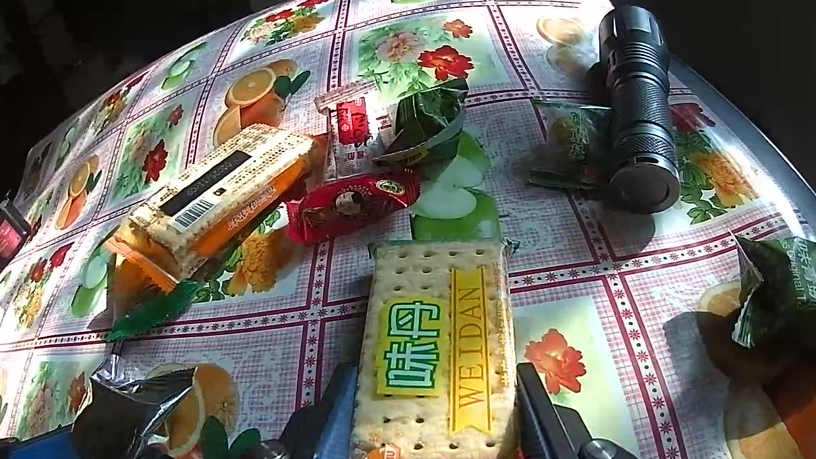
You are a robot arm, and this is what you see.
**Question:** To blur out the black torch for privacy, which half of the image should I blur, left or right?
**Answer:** Right.

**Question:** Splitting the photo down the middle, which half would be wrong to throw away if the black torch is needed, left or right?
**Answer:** Right.

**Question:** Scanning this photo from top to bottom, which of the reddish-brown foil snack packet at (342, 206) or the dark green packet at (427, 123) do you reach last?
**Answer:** The reddish-brown foil snack packet.

